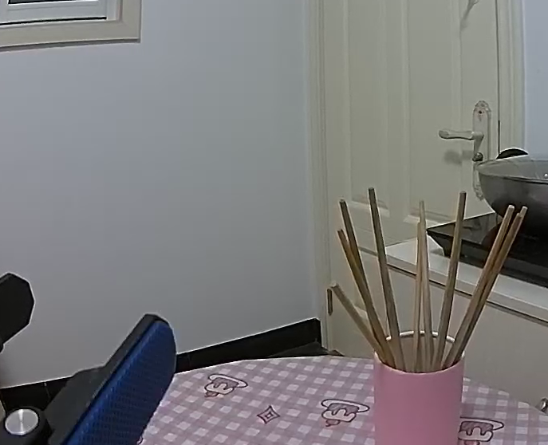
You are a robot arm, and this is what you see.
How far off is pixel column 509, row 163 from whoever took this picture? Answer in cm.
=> Roughly 81.0 cm from the viewpoint.
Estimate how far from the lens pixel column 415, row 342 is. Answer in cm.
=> About 43.7 cm from the camera.
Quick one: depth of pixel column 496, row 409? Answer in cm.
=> 46.4 cm.
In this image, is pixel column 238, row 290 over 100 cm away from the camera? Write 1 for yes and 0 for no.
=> 1
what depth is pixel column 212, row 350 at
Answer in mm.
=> I'd say 1928 mm.
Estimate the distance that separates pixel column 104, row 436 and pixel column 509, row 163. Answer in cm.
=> It's about 86.7 cm.
